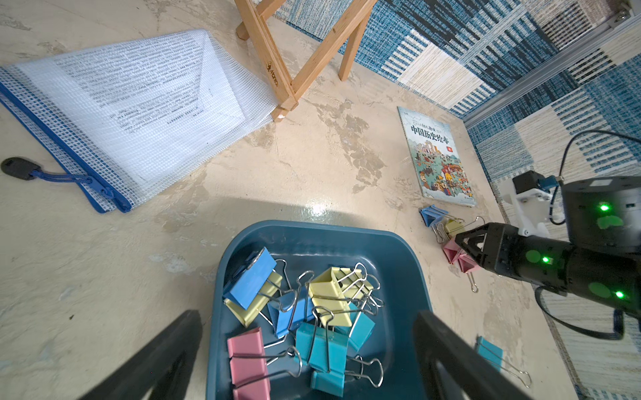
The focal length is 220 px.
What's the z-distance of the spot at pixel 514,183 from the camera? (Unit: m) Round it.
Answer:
0.34 meters
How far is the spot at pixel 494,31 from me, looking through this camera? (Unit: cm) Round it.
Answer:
54 centimeters
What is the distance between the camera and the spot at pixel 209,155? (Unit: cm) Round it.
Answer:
27 centimeters
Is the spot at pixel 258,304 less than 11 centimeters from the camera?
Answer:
No
